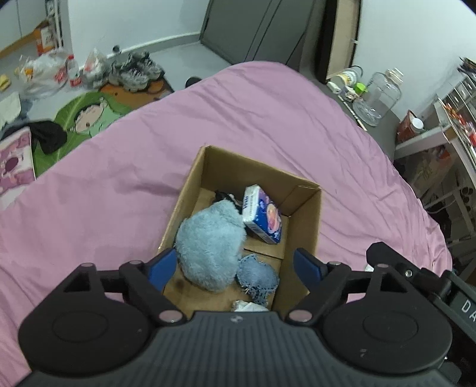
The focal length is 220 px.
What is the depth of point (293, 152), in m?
0.40
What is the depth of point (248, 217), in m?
0.25
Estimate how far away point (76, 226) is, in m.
0.24
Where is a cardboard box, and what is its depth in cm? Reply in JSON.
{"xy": [217, 168], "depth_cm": 27.3}
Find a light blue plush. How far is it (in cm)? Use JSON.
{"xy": [210, 238], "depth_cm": 21.8}
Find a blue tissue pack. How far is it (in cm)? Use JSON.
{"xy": [261, 215], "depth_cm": 26.0}
